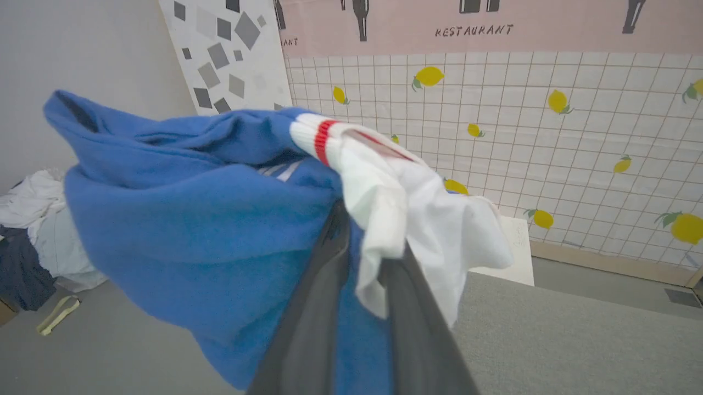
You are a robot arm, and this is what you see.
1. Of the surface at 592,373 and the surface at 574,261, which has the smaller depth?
The nearer one is the surface at 592,373.
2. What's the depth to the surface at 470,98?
About 67.5 centimeters.
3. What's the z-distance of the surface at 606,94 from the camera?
The surface at 606,94 sits about 55.4 centimeters away.
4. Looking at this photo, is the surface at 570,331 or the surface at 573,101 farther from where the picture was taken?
The surface at 573,101 is farther.
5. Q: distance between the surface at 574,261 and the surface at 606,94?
It's about 48.1 centimeters.
